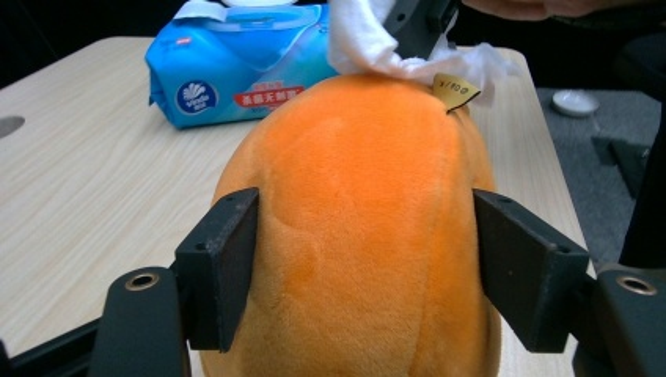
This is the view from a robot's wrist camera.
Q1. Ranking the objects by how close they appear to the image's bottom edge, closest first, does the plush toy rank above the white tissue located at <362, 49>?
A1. yes

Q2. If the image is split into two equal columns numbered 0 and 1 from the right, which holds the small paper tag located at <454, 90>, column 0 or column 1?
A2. column 0

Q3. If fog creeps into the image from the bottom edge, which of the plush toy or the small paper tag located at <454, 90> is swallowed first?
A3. the plush toy

